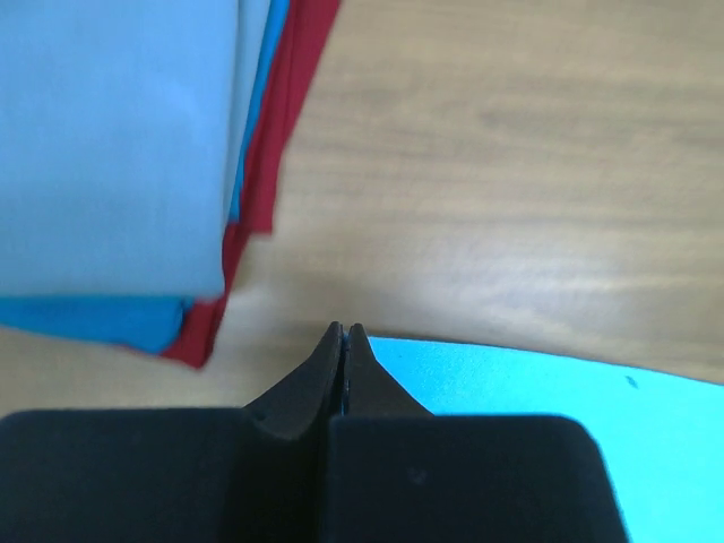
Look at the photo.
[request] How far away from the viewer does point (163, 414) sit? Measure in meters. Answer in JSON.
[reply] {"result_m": 0.034}
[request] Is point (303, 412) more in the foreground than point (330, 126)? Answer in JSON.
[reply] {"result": true}
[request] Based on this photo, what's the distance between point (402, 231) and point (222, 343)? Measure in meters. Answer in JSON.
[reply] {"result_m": 0.100}
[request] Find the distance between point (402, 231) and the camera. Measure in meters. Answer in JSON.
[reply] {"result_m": 0.217}
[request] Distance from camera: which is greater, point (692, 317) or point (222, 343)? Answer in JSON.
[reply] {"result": "point (692, 317)"}
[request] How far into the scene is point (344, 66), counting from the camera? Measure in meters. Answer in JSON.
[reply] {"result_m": 0.213}
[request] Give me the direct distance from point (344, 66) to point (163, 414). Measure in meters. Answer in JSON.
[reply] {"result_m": 0.212}
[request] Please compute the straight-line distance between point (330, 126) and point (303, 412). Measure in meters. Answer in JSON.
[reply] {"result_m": 0.166}
